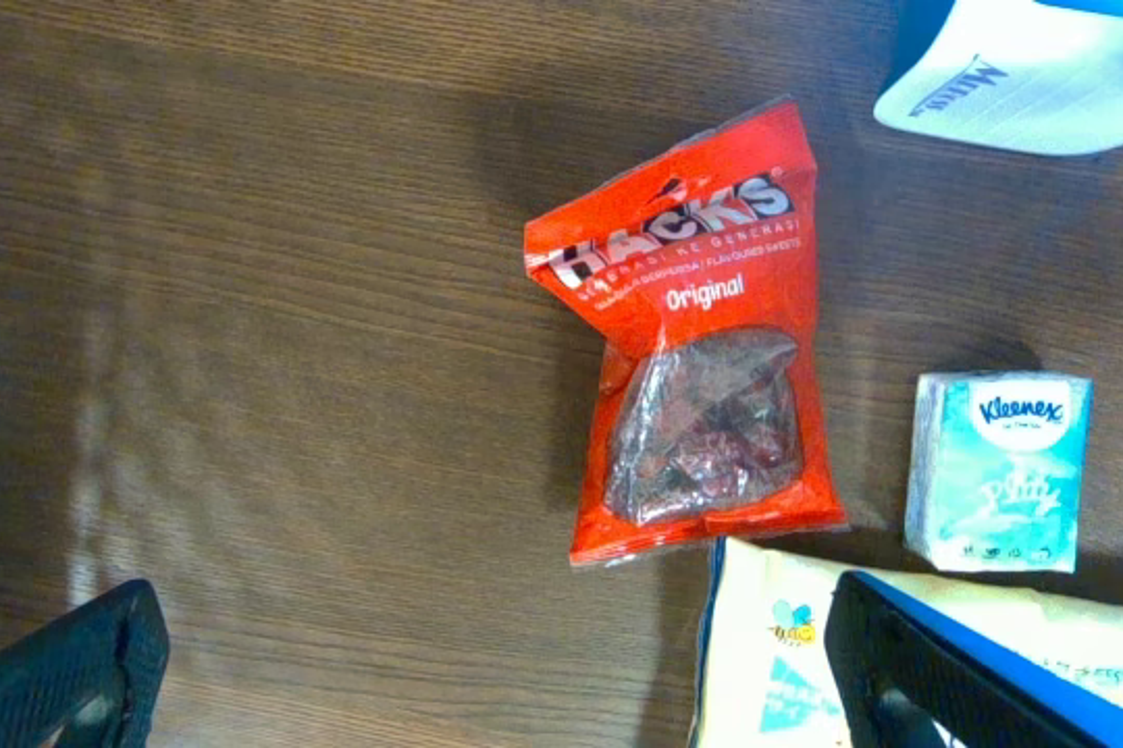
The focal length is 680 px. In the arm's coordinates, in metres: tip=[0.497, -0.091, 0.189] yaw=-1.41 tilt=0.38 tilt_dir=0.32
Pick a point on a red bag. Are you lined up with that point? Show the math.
Red bag: at (697, 341)
Spot straight below the gripper: (526, 417)
Offset right in the image ~ 0.058 m
Offset up in the image ~ 0.034 m
Image right, in the arm's axes = (cos(yaw), sin(yaw)) = (cos(-1.41), sin(-1.41)) = (0.160, -0.987)
Image up, in the arm's axes = (-sin(yaw), cos(yaw)) = (0.987, 0.160)
Move = offset right * image right + offset up * image up = 0.058 * (0.160, -0.987) + 0.034 * (0.987, 0.160) = (0.043, -0.052) m
New position = tip + move = (0.497, -0.091) + (0.043, -0.052) = (0.540, -0.143) m
Length of the move = sqrt(0.043**2 + (-0.052)**2) = 0.067 m
Lined up (within 0.02 m)? 0.067 >= 0.02, so no
